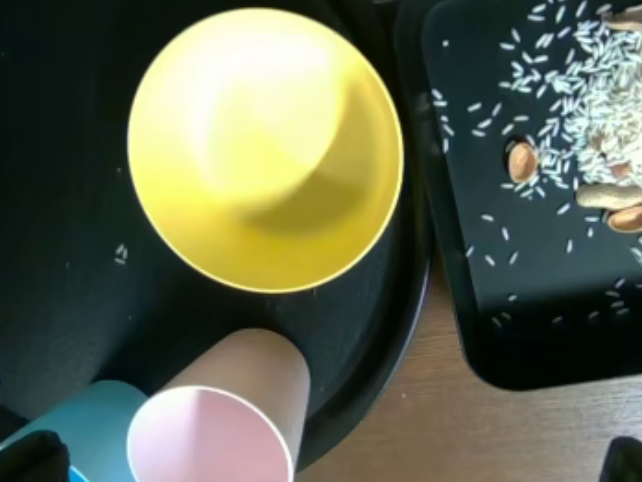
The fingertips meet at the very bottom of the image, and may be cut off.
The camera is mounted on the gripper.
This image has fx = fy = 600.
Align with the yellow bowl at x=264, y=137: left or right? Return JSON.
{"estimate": "left"}
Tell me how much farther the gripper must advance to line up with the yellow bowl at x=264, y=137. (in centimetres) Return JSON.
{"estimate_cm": 21.8}
